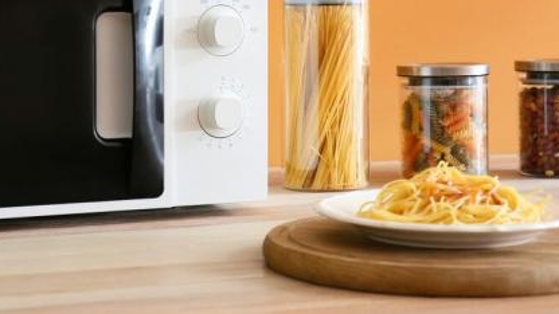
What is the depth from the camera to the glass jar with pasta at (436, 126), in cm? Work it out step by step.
Edge pixels: (413, 63), (413, 174)
Actual size across the line of sight ≈ 11.9 cm
Size in pixels = 174 - 63 = 111 px
Focal length ≈ 2010 px
Distance from the camera = focal length * actual size / size in pixels = 2010 * 11.9 / 111 = 215.5 cm
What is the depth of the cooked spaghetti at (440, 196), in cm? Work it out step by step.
Edge pixels: (361, 205), (545, 204)
Actual size across the line of sight ≈ 15.8 cm
Size in pixels = sqrt((545 - 361)^2 + (205 - 204)^2) = 184 px
Distance from the camera = focal length * actual size / size in pixels = 2010 * 15.8 / 184 = 172.6 cm
